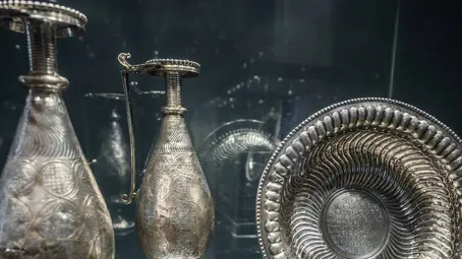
the ewer's handle seen at x=129, y=117 range from camera (m)	0.938
the ewer's handle seen at x=129, y=117 major axis length (m)	0.262
proximity winner the teardrop-shaped ewer body seen at x=48, y=224 vs the ornate silver vessel seen at x=171, y=194	teardrop-shaped ewer body
estimated depth of the fluted silver bowl seen at x=374, y=224 (m)	0.902
